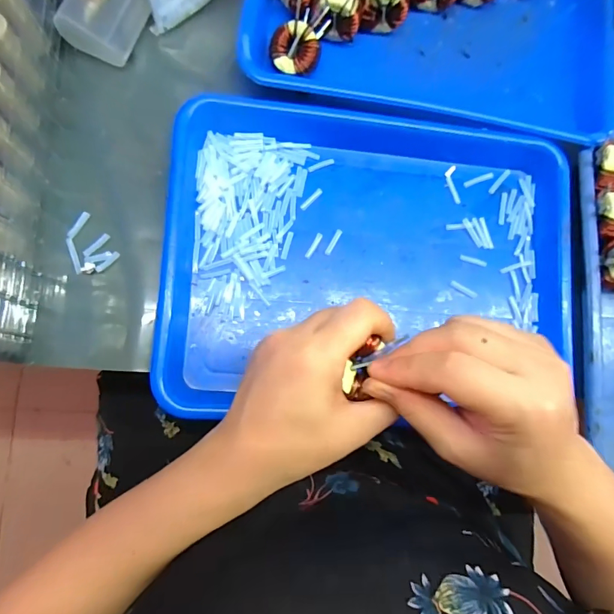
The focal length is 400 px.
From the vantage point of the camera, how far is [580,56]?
397 mm

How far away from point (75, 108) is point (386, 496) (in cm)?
39.3

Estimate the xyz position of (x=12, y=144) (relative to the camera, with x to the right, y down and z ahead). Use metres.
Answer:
(-0.208, -0.115, 0.283)

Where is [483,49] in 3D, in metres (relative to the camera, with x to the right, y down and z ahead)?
(0.166, -0.243, 0.401)

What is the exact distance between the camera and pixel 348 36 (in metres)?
0.367

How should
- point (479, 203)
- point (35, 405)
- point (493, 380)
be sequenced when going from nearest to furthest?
1. point (493, 380)
2. point (479, 203)
3. point (35, 405)

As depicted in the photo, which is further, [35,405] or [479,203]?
[35,405]

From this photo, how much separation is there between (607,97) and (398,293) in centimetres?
25.6

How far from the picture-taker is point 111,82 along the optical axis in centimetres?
34.3

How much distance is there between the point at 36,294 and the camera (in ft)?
0.987

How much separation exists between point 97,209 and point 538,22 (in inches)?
17.57

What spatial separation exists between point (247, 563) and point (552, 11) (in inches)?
21.42

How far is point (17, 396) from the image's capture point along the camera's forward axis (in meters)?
0.914

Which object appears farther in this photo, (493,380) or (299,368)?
(299,368)

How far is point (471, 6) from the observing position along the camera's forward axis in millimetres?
399

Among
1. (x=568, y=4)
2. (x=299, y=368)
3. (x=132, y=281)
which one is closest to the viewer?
(x=299, y=368)

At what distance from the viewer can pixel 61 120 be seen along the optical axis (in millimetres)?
325

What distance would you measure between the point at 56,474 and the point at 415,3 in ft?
3.932

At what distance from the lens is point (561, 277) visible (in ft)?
1.141

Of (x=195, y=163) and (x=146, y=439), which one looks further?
(x=146, y=439)

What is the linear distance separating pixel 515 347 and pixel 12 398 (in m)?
1.093

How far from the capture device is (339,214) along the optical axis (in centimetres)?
35.0

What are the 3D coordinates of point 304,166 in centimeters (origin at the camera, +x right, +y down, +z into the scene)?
(-0.3, -11.8, 34.9)
